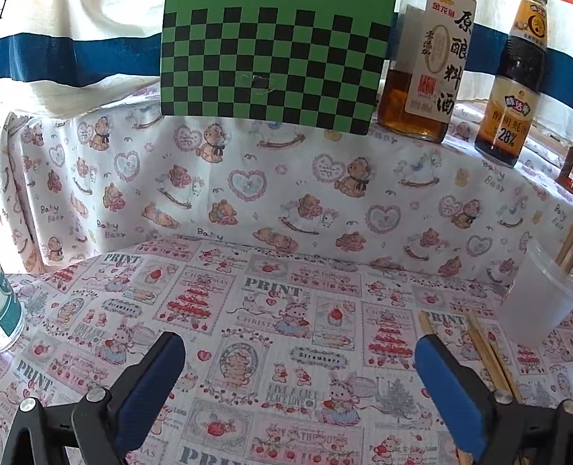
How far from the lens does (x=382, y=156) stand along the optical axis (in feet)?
0.780

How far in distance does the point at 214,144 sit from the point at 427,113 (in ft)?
0.652

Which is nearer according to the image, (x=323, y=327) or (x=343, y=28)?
(x=343, y=28)

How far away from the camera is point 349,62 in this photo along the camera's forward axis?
178 mm

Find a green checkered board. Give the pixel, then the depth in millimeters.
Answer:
(272,48), 177 millimeters

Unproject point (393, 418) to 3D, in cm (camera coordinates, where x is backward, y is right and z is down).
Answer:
(-16.0, 7.6, 13.2)

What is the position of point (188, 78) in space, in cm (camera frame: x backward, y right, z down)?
(-19.4, -7.9, -12.5)

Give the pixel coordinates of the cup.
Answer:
[544, 297]

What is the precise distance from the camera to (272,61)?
183 mm

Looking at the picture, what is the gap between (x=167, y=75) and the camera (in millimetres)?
193

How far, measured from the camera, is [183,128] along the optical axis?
0.241m

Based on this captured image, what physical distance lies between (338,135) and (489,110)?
19.9 cm

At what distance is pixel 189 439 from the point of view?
13.5 cm

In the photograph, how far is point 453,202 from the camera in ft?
0.828

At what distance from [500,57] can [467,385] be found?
34.9 centimetres

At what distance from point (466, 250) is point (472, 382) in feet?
0.869

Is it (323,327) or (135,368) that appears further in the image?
(323,327)

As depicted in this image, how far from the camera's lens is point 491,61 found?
0.232m

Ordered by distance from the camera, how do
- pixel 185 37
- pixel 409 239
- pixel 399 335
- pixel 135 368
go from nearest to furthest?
pixel 135 368 → pixel 185 37 → pixel 399 335 → pixel 409 239
